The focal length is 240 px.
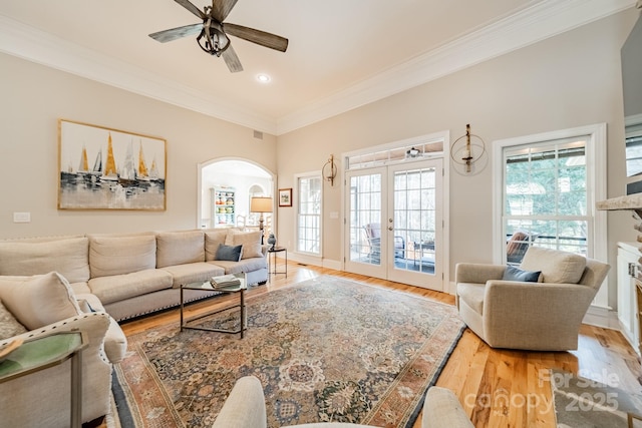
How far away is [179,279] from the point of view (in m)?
2.92

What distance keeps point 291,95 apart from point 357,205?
8.31 feet

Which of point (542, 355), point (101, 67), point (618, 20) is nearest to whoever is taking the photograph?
point (542, 355)

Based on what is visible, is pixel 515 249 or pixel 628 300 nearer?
pixel 628 300

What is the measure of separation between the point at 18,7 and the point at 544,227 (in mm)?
6579

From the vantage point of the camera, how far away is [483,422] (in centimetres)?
136

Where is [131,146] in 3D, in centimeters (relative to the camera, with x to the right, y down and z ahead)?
(-304, -108, 382)

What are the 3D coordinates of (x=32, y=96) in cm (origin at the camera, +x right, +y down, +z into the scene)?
(-374, -152, 309)

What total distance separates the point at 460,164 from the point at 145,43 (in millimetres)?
4676

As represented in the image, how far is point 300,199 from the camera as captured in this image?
570cm

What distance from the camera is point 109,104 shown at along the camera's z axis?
3.65 metres

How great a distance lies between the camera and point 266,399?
1.52 m

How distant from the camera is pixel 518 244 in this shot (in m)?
3.00

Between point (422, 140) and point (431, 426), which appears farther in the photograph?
point (422, 140)

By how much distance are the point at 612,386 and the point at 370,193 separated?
3.35 metres

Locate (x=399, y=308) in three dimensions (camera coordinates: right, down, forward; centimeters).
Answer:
(97, 116, 292)

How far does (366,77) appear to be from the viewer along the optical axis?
411 centimetres

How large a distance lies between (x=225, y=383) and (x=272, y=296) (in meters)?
1.66

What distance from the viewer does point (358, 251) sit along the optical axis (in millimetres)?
4582

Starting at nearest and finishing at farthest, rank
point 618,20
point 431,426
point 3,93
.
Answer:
1. point 431,426
2. point 618,20
3. point 3,93

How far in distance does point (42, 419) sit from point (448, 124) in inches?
179

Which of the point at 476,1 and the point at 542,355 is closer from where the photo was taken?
the point at 542,355

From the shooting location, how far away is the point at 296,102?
499 centimetres
